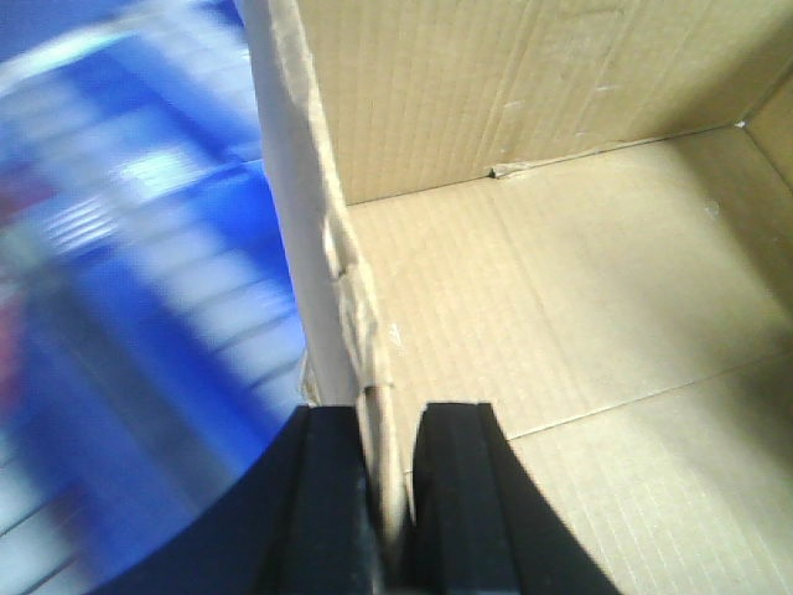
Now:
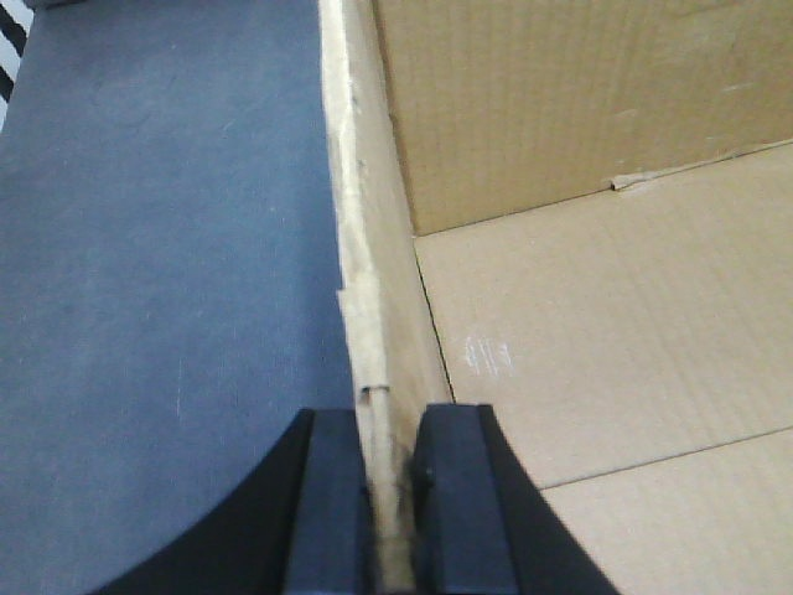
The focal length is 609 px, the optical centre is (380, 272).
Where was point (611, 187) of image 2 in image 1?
[491, 175]
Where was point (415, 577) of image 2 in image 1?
moved
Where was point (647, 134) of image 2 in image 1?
[527, 123]
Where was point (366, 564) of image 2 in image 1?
on the gripper
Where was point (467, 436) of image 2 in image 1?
on the gripper
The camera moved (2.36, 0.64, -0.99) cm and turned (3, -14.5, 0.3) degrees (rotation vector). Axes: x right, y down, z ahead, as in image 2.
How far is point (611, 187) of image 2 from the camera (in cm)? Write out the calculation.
Match in image 1: (491, 175)
Lens distortion: small
Without the rotation = (491, 175) rotated by (-3, 14.5, -0.3) degrees = (660, 200)
Disparity in x = 660 − 611 = 49 px
Pixels from centre = 660 − 380 = 280 px
Depth = (focal length × move right − pixels from centre × move ahead) ÷ disparity = (609 × 2.36 − 280 × (-0.99)) ÷ 49 = (1437.24 − (-277.2)) ÷ 49 = 1714.44 ÷ 49 = 35.0 cm
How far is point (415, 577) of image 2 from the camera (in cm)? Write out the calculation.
Match in image 1: it moved, so can't triangulate
Depth by eye ≈ 8.6 cm
